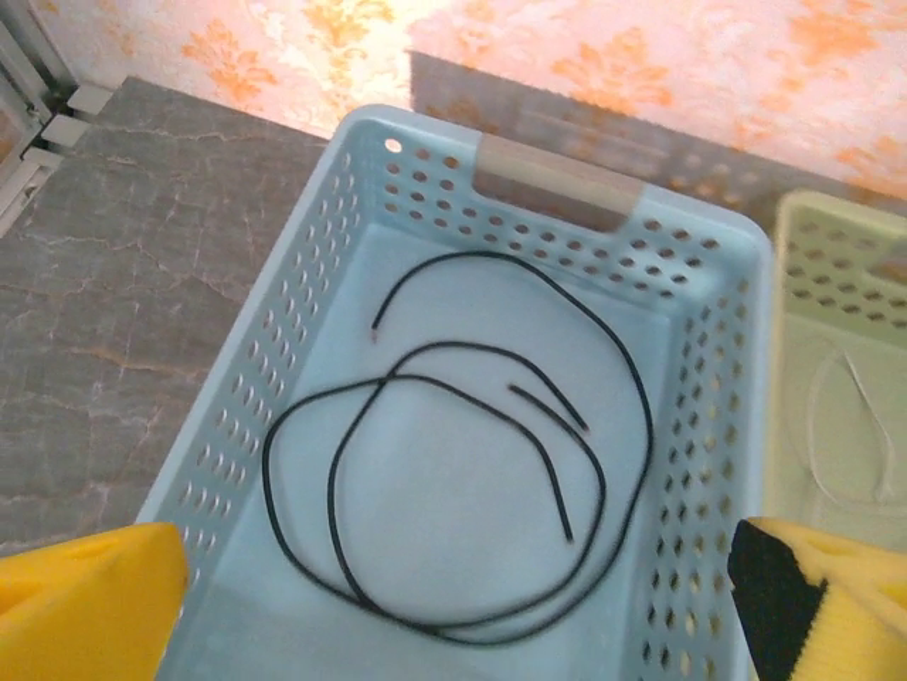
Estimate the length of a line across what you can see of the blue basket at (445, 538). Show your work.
Physical size: about 22.0 cm
Edges: (202, 390), (765, 409)
Size in the image = sqrt((765 - 202)^2 + (409 - 390)^2) = 563 px
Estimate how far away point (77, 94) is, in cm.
37.5
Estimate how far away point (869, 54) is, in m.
0.223
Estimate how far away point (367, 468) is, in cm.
27.8
